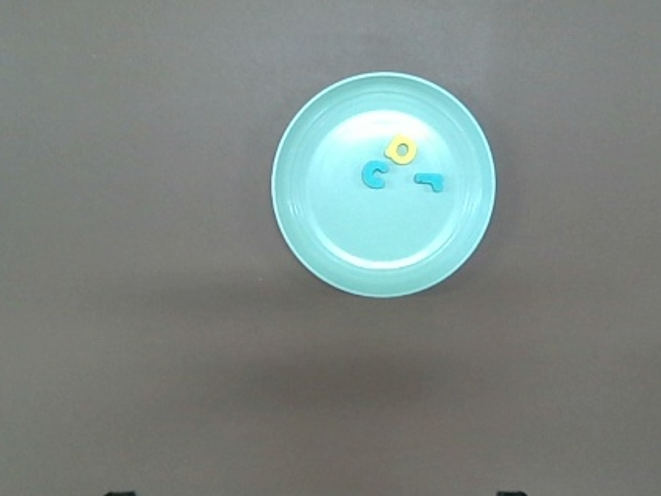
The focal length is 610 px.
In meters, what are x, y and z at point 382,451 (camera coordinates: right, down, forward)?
(0.053, 0.205, 0.597)

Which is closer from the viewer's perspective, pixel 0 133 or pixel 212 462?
pixel 0 133

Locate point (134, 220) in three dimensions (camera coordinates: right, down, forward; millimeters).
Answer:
(-181, -25, 570)

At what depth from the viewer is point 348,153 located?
0.55 meters

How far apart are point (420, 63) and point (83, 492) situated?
0.54 m

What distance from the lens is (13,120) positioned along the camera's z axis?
56.0 cm

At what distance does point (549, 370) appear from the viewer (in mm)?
580

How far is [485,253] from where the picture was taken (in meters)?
0.56

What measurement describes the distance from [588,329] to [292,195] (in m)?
0.31

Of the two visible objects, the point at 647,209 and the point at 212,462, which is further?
the point at 212,462

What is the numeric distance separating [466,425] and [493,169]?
9.97 inches

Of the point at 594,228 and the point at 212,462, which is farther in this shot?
the point at 212,462

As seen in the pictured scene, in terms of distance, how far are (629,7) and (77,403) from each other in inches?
25.00

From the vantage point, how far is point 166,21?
1.782 ft

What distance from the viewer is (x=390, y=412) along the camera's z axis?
0.59 m

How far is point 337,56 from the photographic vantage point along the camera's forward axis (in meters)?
0.54

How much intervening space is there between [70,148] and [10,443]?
302 millimetres

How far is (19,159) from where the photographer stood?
56.5cm

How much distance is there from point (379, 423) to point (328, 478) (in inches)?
3.11

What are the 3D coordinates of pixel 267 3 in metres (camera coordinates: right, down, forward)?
(-0.054, -0.212, 0.538)

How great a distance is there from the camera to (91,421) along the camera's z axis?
1.974ft
